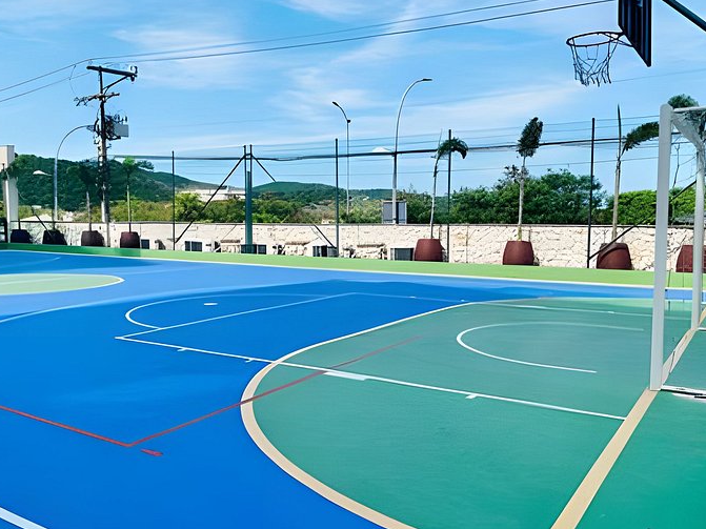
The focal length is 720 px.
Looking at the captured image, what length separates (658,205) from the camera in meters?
6.09

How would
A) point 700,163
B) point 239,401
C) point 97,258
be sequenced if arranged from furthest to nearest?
point 97,258 → point 700,163 → point 239,401

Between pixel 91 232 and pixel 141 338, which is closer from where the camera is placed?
pixel 141 338

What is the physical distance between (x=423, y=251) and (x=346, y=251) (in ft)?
11.8

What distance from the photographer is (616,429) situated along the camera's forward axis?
5429 millimetres

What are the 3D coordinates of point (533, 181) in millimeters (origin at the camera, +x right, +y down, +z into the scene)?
(5564, -2557, 22212)

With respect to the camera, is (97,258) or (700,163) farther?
(97,258)

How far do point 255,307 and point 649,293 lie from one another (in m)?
8.31

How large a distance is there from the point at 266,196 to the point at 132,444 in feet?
65.7

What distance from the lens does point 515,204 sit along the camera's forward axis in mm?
23246

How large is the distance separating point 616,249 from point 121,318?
12.0 meters

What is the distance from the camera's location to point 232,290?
610 inches

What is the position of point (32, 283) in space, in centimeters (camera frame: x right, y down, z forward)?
(-784, 46, 1728)

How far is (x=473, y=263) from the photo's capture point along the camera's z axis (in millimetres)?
19744

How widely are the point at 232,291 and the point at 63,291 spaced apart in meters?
3.70

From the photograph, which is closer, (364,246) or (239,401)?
(239,401)

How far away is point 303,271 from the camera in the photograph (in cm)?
2064

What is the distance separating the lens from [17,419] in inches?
225

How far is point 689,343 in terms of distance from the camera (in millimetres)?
8519

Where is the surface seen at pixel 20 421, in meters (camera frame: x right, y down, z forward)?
(-2.66, 1.26, 5.66)

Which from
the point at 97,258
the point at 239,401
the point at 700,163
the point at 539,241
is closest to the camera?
the point at 239,401

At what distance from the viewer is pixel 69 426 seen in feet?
18.1

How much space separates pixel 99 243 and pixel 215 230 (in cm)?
597
